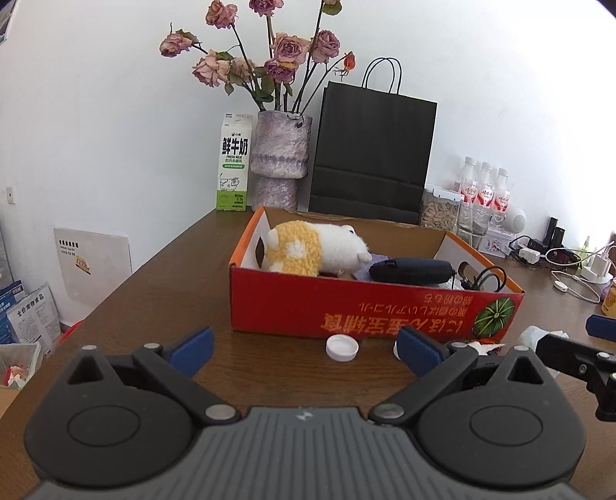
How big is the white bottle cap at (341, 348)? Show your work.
Actual span ≈ 3.2 cm
Endpoints: (325, 348), (359, 348)
Span in pixels = 359 - 325 = 34 px
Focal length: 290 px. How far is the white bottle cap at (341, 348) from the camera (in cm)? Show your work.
Depth = focal length * actual span / span in pixels = 290 * 3.2 / 34 = 27.3 cm
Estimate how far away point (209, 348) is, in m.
0.127
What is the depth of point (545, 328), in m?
0.327
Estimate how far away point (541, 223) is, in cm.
71.8
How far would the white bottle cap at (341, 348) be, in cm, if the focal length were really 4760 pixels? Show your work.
Depth = focal length * actual span / span in pixels = 4760 * 3.2 / 34 = 448.0 cm
